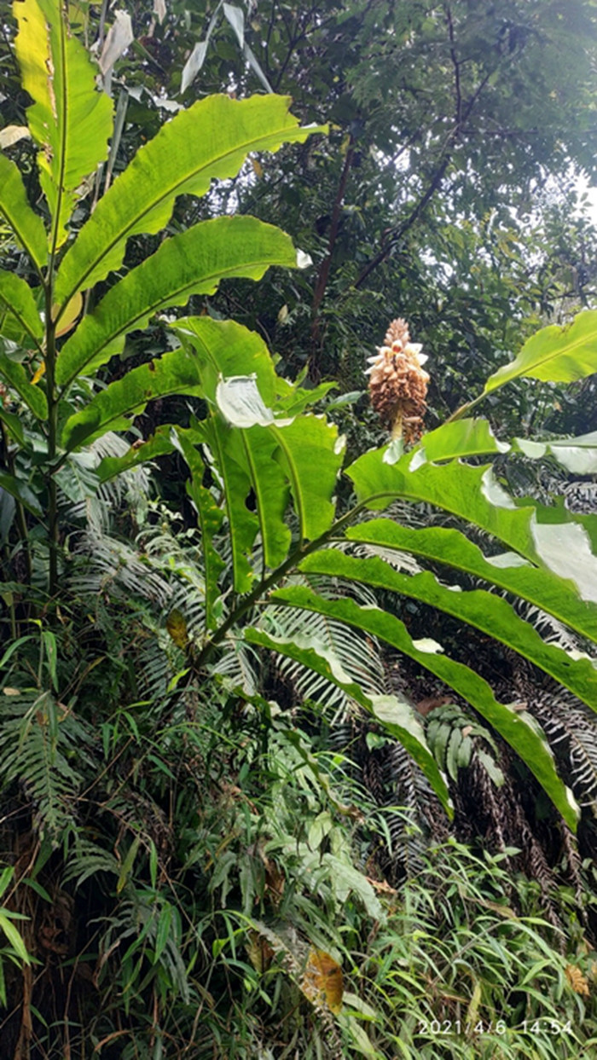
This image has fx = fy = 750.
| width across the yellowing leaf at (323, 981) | 61 mm. |
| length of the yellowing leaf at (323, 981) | 99 mm. |
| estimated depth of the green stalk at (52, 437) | 1095 mm. |
